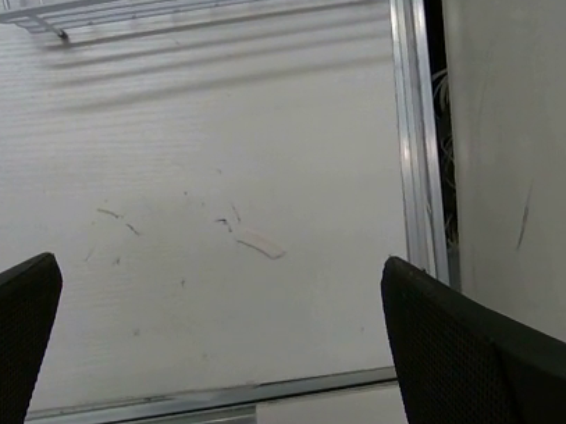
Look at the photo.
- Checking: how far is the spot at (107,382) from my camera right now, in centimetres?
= 40.2
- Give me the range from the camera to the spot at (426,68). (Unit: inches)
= 18.1
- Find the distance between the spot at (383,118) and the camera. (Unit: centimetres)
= 44.1
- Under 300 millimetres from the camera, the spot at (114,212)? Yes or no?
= no
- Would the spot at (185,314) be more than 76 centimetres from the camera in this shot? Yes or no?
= no
